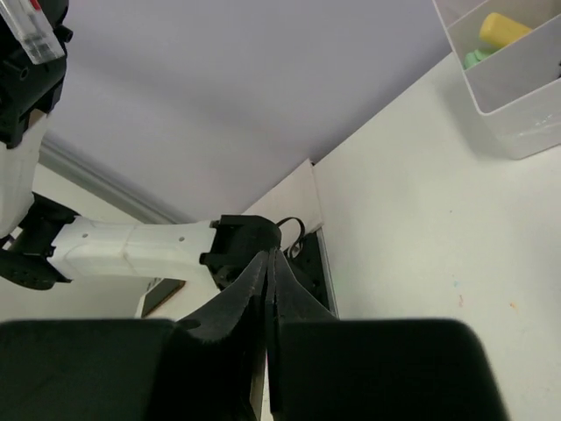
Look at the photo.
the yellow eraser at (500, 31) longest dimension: 0.033 meters.
